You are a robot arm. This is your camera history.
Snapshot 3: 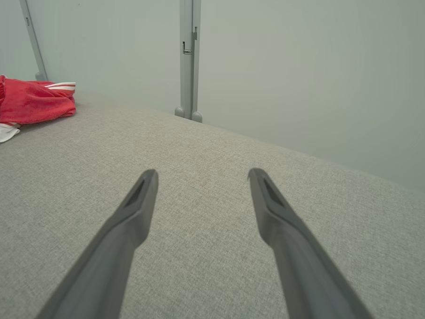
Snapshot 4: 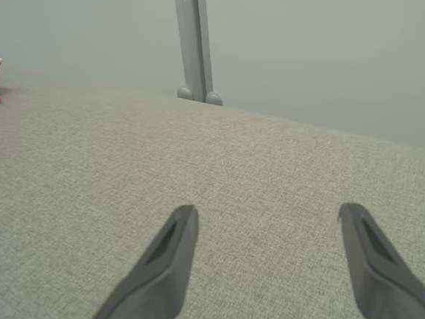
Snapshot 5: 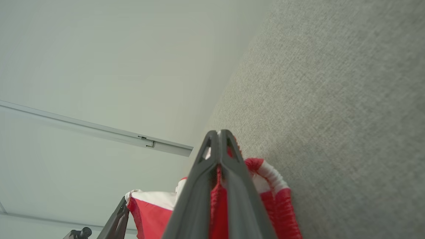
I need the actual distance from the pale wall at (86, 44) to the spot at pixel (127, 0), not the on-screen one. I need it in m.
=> about 0.163 m
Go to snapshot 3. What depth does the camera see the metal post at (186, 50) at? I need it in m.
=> about 0.653 m
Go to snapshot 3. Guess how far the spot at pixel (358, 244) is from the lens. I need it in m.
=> about 0.195 m
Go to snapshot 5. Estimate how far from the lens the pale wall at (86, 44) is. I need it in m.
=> about 0.478 m
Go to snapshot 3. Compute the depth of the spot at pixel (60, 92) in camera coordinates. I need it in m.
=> about 0.378 m
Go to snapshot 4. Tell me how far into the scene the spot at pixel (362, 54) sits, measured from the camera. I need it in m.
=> about 0.538 m
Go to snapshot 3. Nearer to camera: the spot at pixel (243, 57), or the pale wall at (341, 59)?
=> the pale wall at (341, 59)
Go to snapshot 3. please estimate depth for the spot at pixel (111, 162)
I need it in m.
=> about 0.262 m
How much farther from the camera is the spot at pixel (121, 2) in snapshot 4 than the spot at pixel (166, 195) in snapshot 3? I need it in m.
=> 0.527 m
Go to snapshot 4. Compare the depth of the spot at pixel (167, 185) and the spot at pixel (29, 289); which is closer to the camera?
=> the spot at pixel (29, 289)
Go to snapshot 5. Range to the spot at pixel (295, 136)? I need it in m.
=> about 0.115 m
